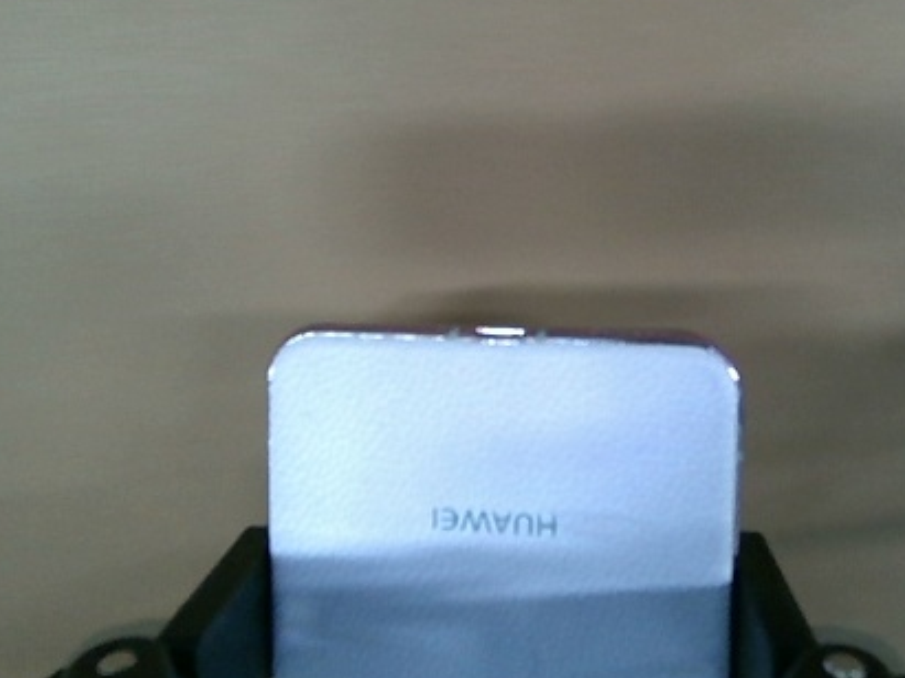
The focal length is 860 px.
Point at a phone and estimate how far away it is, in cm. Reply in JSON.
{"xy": [503, 500], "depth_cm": 13.5}
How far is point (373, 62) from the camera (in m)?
0.18
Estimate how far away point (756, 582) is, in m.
0.13
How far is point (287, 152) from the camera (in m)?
0.18
